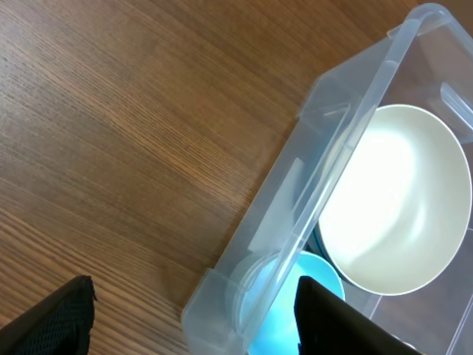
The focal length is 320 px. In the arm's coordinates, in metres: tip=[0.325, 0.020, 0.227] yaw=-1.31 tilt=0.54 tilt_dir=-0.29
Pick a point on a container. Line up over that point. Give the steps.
Container: at (427, 69)
Where the gripper would land: (124, 209)
Gap right in the image: about 0.281 m
Gap up in the image: about 0.141 m
Image right, in the arm's axes = (cos(yaw), sin(yaw)) = (cos(-1.31), sin(-1.31)) = (0.258, -0.966)
Image up, in the arm's axes = (-sin(yaw), cos(yaw)) = (0.966, 0.258)
Move = gap right * image right + gap up * image up = 0.281 * (0.258, -0.966) + 0.141 * (0.966, 0.258) = (0.209, -0.235) m
Goal = tip + move = (0.325, 0.020) + (0.209, -0.235) = (0.534, -0.215) m
Length of the move = sqrt(0.209^2 + (-0.235)^2) = 0.314 m
Lined up before moving (within 0.02 m)? 0.314 >= 0.02, so no
